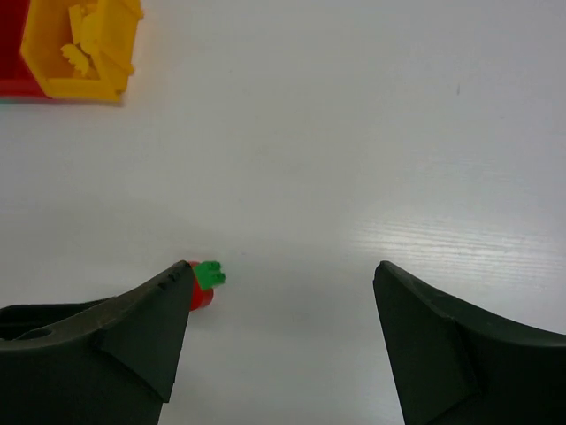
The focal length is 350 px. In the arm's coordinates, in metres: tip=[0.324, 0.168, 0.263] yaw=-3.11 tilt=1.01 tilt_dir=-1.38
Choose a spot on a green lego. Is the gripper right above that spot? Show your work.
Green lego: pixel (209, 274)
Where the gripper would land: (344, 268)
Gap right in the image ≈ -0.159 m
Gap up in the image ≈ -0.004 m
Image right, in the arm's axes = (cos(yaw), sin(yaw)) = (cos(-3.11), sin(-3.11)) = (-1.000, -0.032)
Image up, in the arm's axes = (-sin(yaw), cos(yaw)) = (0.032, -1.000)
Move = gap right * image right + gap up * image up = -0.159 * (-1.000, -0.032) + (-0.004) * (0.032, -1.000) = (0.159, 0.009) m
New position = tip + move = (0.324, 0.168) + (0.159, 0.009) = (0.483, 0.177) m
Distance to move = sqrt(0.159^2 + 0.009^2) = 0.159 m
Lined up (within 0.02 m)? 0.159 >= 0.02, so no
